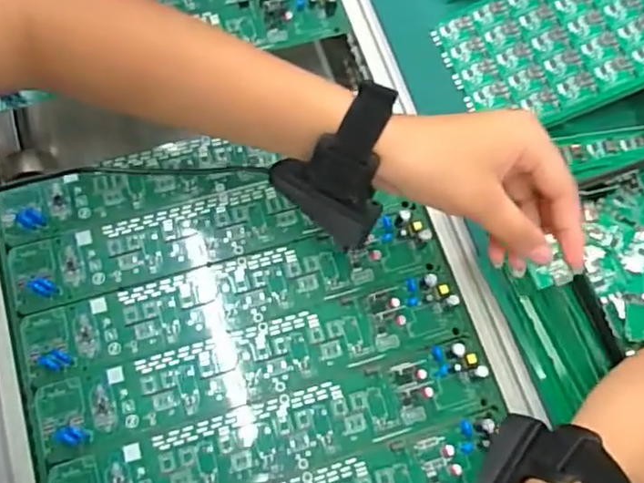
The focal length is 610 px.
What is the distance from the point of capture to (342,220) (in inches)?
14.56

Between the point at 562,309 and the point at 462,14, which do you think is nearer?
the point at 562,309

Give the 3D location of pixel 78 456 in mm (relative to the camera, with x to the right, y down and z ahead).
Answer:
(-147, 130, 362)

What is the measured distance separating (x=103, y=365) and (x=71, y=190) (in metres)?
0.125

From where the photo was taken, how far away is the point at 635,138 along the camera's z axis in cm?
45.8

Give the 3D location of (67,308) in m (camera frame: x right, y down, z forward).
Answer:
(-0.166, 0.044, 0.390)

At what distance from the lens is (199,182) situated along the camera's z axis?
0.427 meters

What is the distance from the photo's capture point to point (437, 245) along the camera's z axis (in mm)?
426

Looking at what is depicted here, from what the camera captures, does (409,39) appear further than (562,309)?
Yes

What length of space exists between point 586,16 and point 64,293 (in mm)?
415

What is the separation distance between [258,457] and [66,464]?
11.6 cm

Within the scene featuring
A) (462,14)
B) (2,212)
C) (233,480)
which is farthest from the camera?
(462,14)

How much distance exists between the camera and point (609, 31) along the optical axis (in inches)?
17.54

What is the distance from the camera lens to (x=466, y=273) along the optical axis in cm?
41.9

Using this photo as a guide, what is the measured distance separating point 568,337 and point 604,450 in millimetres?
111

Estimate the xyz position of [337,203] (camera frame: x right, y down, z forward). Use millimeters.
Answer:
(9, -23, 366)

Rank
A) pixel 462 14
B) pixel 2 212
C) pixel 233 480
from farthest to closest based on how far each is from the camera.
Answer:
pixel 462 14, pixel 2 212, pixel 233 480

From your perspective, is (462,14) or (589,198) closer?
(589,198)

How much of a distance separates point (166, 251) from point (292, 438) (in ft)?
0.488

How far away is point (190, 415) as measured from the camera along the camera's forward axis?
37.7 cm

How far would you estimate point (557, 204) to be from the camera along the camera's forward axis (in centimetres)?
33.3

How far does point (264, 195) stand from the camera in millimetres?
429

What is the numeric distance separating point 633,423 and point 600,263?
0.120 metres
